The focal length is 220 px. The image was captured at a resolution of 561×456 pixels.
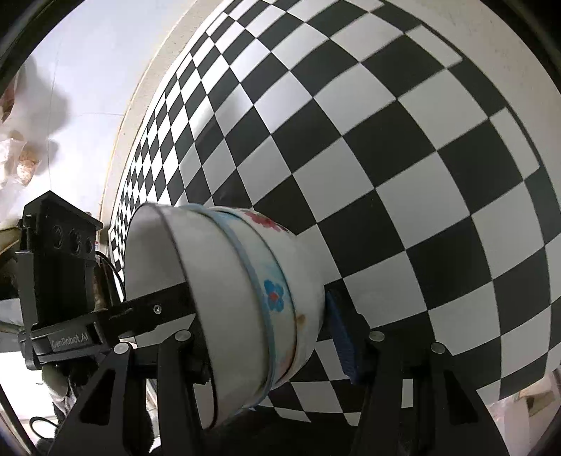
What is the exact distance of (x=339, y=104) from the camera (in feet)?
0.36

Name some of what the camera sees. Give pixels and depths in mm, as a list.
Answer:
- checkered cloth (386, 157): 98 mm

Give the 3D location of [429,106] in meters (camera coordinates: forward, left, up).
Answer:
(0.076, -0.074, 0.061)

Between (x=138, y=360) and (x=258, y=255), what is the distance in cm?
6.5

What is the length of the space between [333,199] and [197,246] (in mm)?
78

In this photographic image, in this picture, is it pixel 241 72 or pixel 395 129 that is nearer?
pixel 395 129

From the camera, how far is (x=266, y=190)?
0.14 m

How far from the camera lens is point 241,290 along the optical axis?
7.4cm

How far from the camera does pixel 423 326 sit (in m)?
0.09

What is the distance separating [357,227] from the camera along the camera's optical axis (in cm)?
11.1

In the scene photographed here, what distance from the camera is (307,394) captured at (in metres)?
0.13

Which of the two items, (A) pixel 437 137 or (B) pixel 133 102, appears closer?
(A) pixel 437 137

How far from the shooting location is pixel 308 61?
4.62 inches

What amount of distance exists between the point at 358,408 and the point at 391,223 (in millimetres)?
131

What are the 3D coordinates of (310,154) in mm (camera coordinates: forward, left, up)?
(124, -18, 44)

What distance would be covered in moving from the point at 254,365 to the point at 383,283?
0.248ft

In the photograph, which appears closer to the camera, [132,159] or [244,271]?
[244,271]

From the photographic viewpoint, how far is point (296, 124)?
0.425 feet
